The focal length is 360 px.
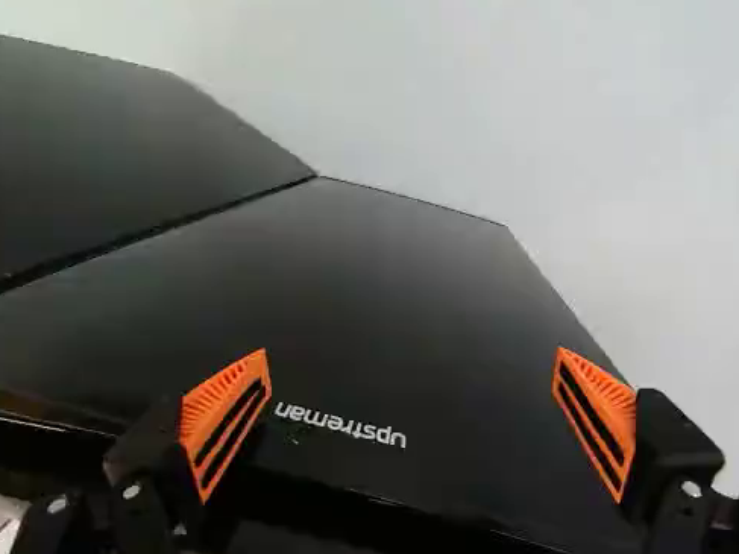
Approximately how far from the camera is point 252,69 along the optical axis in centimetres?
84.3

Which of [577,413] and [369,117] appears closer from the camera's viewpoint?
[577,413]

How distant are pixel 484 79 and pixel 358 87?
0.276 m

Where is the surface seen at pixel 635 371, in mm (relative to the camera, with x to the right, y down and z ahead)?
(727, 259, 919)

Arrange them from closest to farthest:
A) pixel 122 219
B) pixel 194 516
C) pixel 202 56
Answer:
pixel 194 516
pixel 122 219
pixel 202 56

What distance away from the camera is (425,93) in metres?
0.791

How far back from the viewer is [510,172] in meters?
0.814

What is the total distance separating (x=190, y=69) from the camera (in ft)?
2.849

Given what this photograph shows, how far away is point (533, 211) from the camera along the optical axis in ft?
2.733

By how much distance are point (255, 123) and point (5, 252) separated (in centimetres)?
71.3

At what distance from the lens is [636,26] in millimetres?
672

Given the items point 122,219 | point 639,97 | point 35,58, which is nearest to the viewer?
point 122,219

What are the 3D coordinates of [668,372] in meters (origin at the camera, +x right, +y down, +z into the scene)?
(0.812, 0.261, 0.900)

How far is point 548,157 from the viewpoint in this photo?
787 millimetres

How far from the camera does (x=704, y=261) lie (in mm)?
797

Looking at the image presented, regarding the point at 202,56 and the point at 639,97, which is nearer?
the point at 639,97

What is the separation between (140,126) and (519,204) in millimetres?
738

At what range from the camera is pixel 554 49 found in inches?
28.16

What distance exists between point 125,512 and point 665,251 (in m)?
1.060

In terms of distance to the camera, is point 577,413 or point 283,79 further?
point 283,79

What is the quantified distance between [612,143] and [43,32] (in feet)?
4.426

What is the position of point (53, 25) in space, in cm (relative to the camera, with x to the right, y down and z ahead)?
(-73.2, -58.6, 89.5)

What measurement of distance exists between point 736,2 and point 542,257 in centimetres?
62.9
